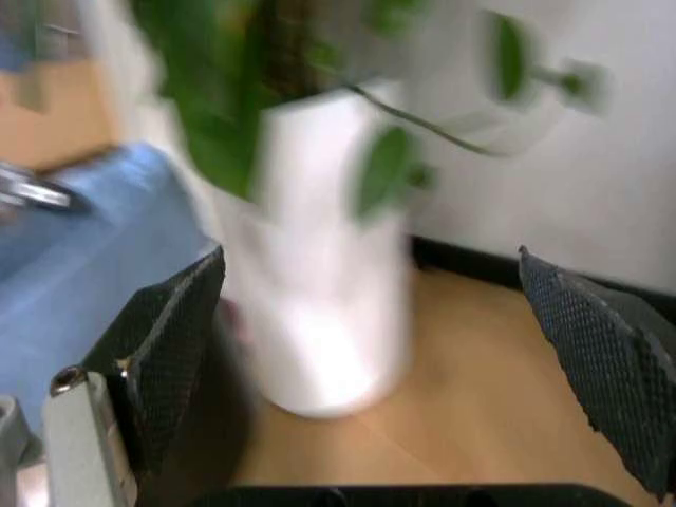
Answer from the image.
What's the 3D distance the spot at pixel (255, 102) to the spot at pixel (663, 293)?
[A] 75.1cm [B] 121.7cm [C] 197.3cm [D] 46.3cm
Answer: [A] 75.1cm
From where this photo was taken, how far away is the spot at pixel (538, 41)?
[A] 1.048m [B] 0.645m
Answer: [B] 0.645m
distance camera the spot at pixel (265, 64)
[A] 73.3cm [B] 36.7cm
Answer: [B] 36.7cm
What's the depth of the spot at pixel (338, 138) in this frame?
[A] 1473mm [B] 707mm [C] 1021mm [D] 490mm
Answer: [D] 490mm
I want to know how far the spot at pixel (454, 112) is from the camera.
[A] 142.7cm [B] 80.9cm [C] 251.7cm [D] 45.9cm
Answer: [B] 80.9cm
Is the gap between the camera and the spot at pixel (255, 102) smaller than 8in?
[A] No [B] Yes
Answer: [A] No
